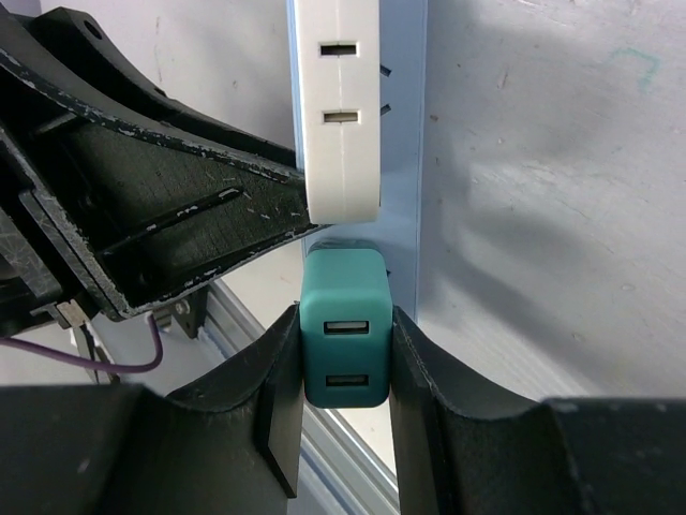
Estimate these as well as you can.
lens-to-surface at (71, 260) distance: 5 in
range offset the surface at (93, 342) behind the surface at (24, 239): 23 in
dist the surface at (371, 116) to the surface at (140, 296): 4 in
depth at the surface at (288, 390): 3 in
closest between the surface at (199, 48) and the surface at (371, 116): the surface at (371, 116)
